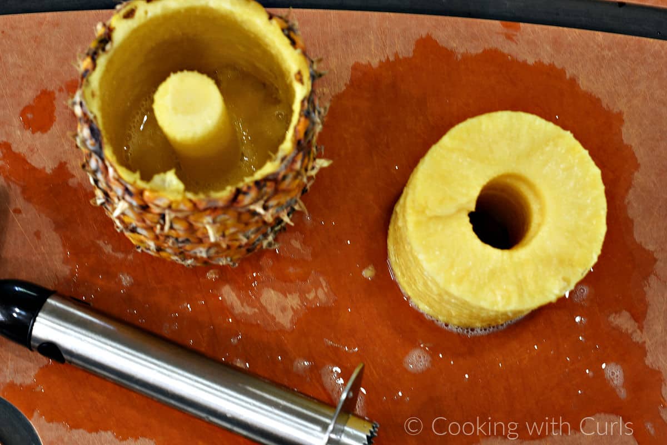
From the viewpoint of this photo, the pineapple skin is 0.382 m away.
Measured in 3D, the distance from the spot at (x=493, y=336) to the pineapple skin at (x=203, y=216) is 0.188 m.
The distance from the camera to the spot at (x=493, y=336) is 0.479 m.
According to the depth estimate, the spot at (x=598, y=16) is 0.509 m from the camera.
